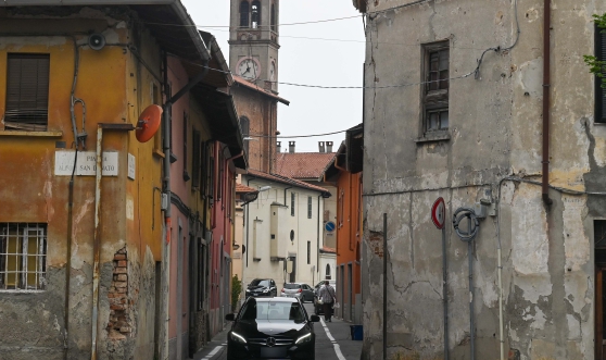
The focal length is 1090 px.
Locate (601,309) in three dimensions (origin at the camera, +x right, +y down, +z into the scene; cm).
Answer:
(502, 218, 1850)

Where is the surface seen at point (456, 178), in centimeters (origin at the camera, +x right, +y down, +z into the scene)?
(278, -2, 1983)

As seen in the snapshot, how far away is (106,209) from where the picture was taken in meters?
15.9

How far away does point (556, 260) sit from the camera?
730 inches

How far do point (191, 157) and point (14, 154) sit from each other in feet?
32.4

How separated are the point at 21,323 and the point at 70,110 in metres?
3.18

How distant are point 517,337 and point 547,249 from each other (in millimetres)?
1576

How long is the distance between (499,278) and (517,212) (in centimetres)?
118

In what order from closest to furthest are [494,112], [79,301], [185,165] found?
1. [79,301]
2. [494,112]
3. [185,165]

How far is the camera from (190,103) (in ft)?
81.6

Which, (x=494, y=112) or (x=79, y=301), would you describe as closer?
(x=79, y=301)

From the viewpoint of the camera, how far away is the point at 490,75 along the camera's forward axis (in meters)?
19.4

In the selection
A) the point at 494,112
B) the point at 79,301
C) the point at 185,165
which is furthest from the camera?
the point at 185,165

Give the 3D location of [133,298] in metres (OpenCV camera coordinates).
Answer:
(-2.54, 1.77, 16.29)

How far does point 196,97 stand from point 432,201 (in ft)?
24.8

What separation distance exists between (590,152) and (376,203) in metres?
4.45

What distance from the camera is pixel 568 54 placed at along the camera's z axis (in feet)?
61.5

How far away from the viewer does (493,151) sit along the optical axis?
1921 cm

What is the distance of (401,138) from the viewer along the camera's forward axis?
825 inches

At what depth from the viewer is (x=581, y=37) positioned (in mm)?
18750

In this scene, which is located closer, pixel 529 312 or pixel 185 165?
pixel 529 312

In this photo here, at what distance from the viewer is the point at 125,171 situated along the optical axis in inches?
630
